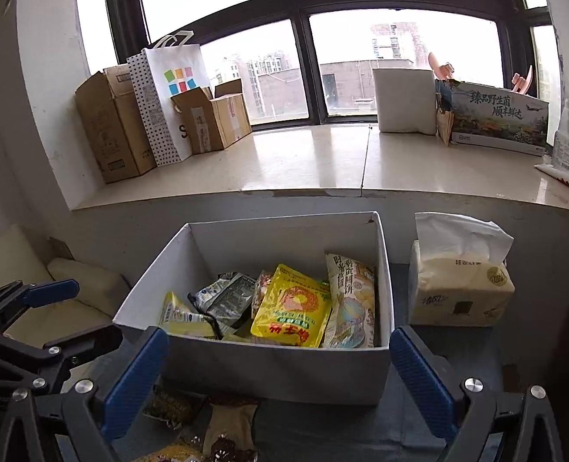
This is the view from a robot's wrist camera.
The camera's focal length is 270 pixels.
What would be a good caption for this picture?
Robot grippers around a box of snacks
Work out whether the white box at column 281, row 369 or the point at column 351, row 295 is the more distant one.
point at column 351, row 295
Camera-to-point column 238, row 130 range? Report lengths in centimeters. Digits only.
84.5
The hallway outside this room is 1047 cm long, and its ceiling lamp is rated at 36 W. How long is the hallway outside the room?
The hallway is 1047 cm long.
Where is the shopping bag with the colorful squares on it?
It is on the windowsill between two cardboard boxes.
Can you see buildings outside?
Yes, through the windows.
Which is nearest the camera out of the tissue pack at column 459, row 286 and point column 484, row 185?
tissue pack at column 459, row 286
